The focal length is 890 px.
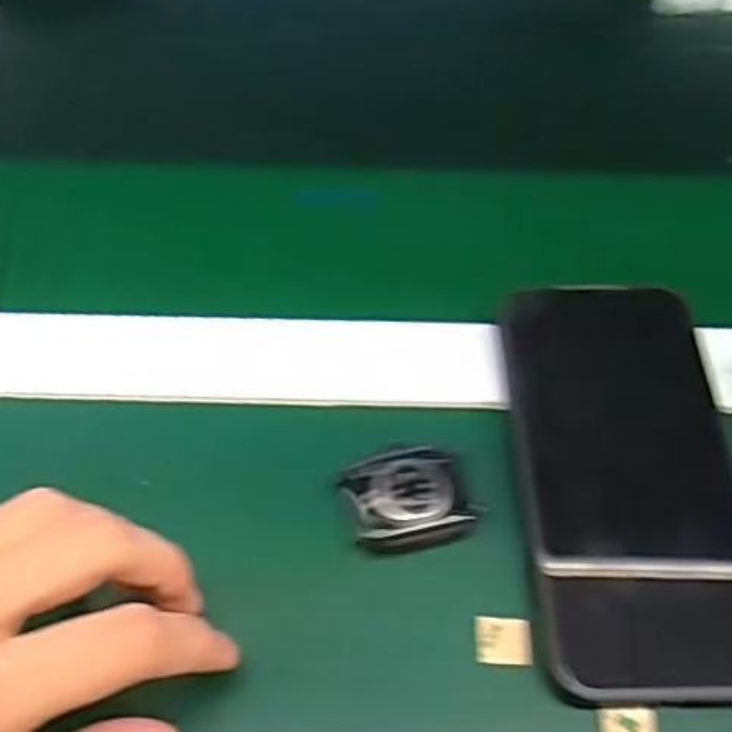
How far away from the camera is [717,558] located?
1.006ft

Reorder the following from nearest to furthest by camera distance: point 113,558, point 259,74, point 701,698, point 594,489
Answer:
point 113,558, point 701,698, point 594,489, point 259,74

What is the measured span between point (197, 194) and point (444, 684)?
0.86 metres

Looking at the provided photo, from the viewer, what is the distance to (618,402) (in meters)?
0.34

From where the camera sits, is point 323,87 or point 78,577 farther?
point 323,87

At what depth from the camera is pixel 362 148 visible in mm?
1061

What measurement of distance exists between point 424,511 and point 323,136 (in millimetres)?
799

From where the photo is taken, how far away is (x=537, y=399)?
339mm

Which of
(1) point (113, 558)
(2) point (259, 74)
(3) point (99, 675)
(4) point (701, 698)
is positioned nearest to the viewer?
(3) point (99, 675)

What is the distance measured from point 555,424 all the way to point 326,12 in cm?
72.5

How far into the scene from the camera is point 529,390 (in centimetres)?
34.1

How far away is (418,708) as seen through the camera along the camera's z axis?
29.3cm

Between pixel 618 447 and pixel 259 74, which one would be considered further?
pixel 259 74

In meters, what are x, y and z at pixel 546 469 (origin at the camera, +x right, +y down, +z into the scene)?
(0.065, 0.038, 0.324)

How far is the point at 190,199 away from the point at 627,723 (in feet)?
2.94

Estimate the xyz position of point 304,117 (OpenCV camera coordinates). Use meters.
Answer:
(-0.072, -0.286, 1.027)

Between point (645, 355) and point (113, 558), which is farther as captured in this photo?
point (645, 355)

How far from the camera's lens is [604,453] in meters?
0.33

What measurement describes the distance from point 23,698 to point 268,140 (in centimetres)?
89.4

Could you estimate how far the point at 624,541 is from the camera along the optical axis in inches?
12.16

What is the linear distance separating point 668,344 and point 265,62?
0.73 m

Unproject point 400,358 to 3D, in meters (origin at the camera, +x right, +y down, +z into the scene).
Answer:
(0.014, -0.003, 0.370)

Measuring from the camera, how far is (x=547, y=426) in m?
0.33
